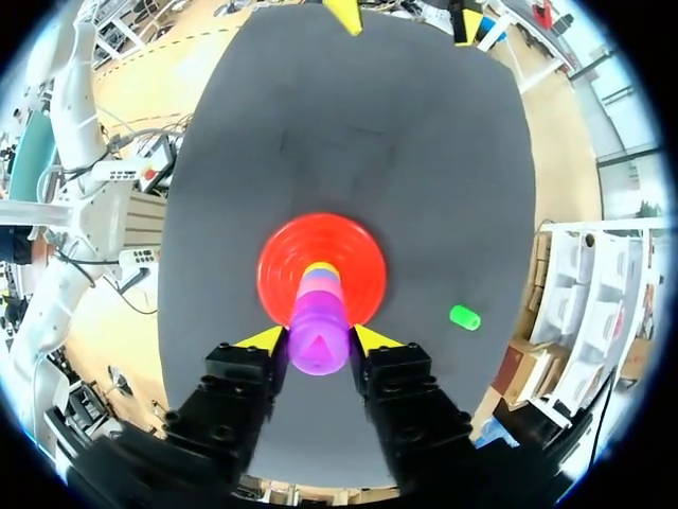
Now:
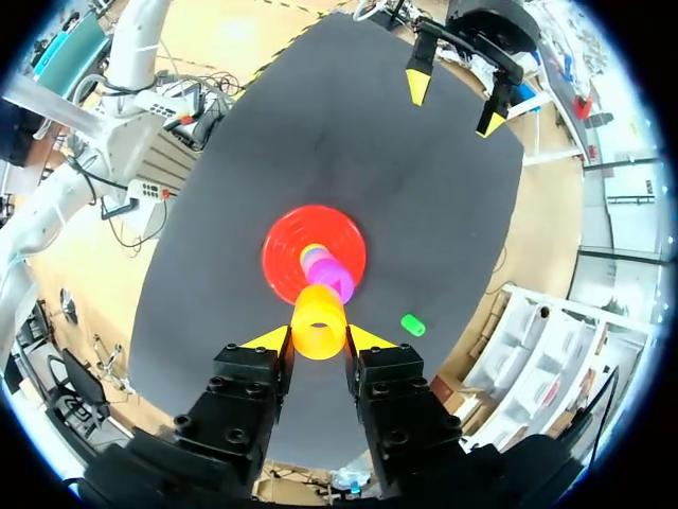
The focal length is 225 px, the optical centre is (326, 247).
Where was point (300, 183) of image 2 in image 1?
[277, 198]
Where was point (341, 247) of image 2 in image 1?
[349, 254]
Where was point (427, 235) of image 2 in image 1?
[448, 205]
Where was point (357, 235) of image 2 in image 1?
[364, 236]
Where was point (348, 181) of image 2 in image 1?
[330, 175]
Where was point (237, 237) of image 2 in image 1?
[232, 280]
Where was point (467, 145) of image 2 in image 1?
[452, 86]
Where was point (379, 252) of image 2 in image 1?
[398, 245]
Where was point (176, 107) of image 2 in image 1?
[136, 166]
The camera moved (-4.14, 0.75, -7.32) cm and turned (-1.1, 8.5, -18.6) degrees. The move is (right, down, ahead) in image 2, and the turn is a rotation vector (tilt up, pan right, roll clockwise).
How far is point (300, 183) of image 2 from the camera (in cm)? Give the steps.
Match in image 1: (277, 198)
Lens distortion: small
With the camera's turn undone = (277, 198) rotated by (1.1, -8.5, 18.6) degrees = (261, 172)
Parallax in x = 261 - 300 = -39 px
Pixels from centre = 261 - 326 = -65 px
Depth = (focal length * move right - pixels from centre * move ahead) / parallax = (225 * (-4.14) - (-65) * (-7.32)) / (-39) = (-931.5 - 475.8) / (-39) = -1407.3 / (-39) = 36.1 cm
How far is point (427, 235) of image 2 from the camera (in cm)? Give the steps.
Match in image 1: (448, 205)
Lens distortion: too large to triangulate
Depth ≈ 39.5 cm
